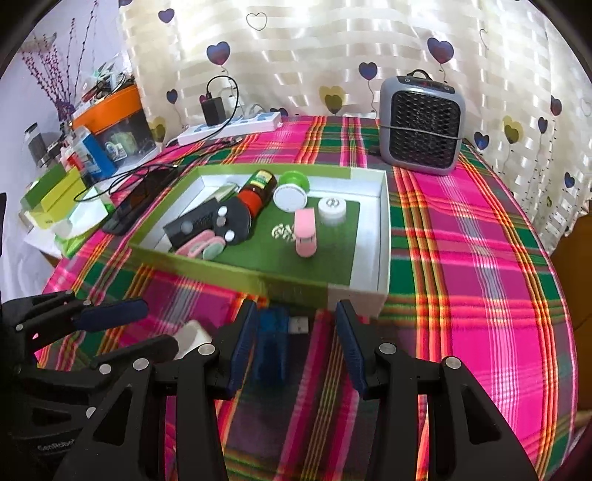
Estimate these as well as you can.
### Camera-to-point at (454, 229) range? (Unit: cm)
19.7 cm

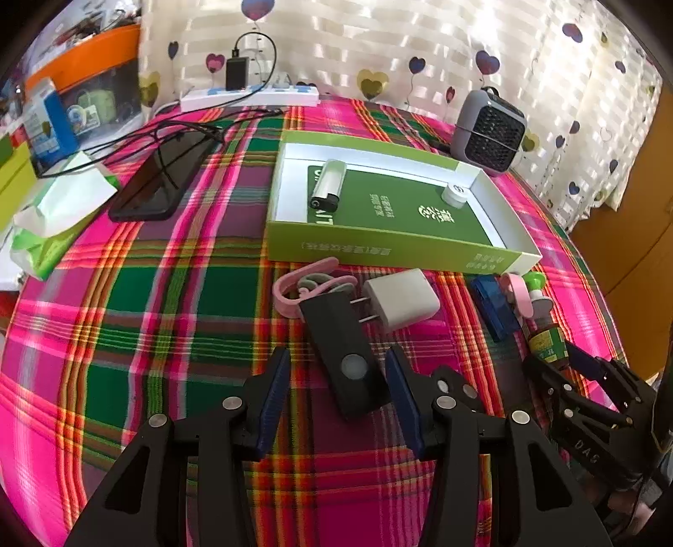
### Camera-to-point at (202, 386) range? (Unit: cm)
11.7 cm

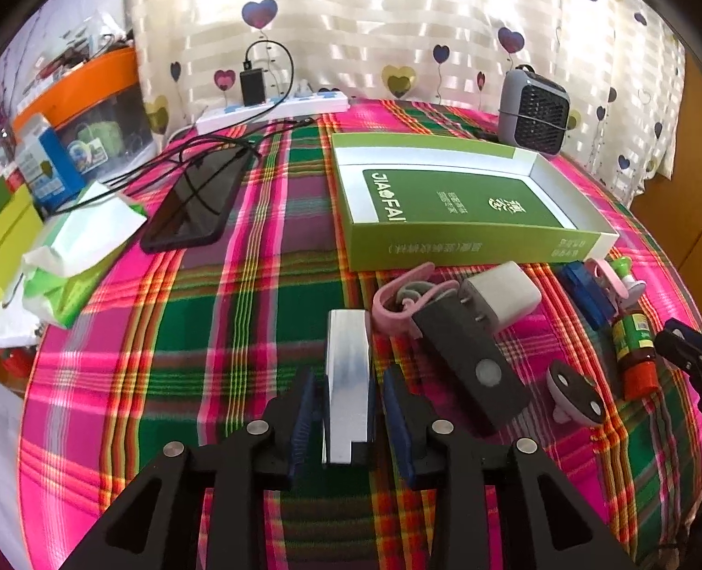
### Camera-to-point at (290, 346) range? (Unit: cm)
13.5 cm

